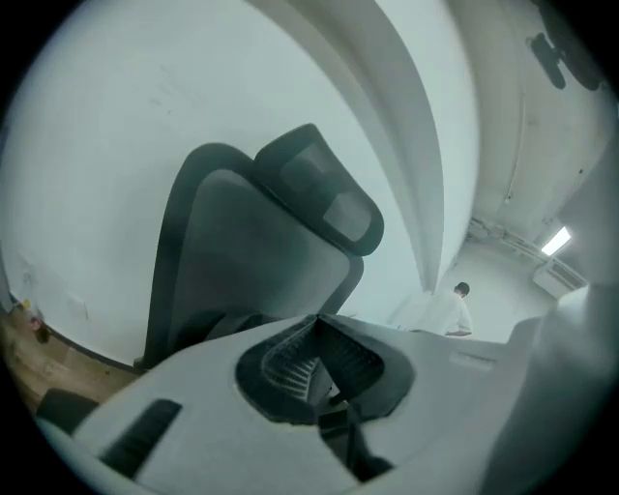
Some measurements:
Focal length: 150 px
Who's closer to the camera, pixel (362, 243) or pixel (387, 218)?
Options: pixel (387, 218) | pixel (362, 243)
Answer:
pixel (362, 243)
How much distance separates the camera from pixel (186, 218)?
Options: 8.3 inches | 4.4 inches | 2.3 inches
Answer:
8.3 inches
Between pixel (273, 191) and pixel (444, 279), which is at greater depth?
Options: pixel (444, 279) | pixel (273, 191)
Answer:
pixel (444, 279)
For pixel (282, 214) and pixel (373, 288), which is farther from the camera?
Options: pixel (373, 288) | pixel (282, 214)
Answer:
pixel (373, 288)
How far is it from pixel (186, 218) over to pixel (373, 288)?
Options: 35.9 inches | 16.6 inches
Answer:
35.9 inches
